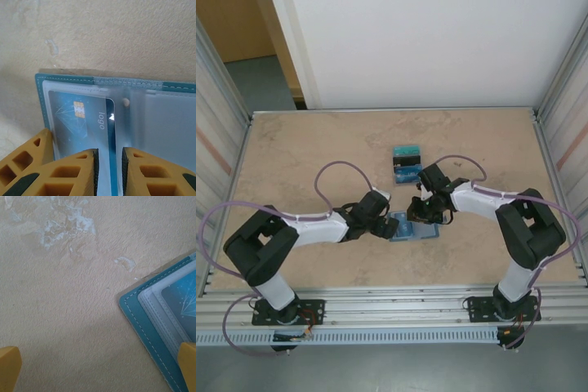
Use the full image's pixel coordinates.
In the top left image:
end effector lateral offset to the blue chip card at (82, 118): Left by 2.0 cm
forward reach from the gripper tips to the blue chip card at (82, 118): 2.4 cm
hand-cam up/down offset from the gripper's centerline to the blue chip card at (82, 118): Up by 0.9 cm
